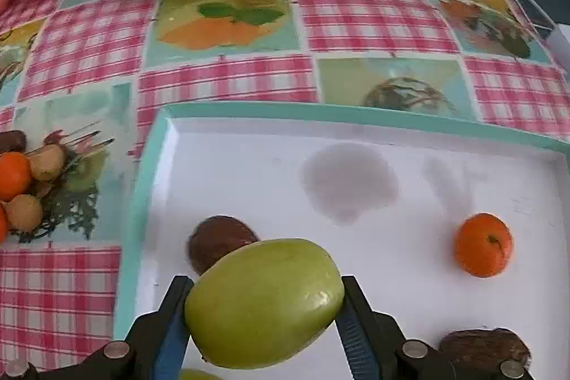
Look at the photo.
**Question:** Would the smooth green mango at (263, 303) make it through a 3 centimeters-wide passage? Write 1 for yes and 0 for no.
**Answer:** 0

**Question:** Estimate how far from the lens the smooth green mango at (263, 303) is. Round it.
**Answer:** ~9 centimeters

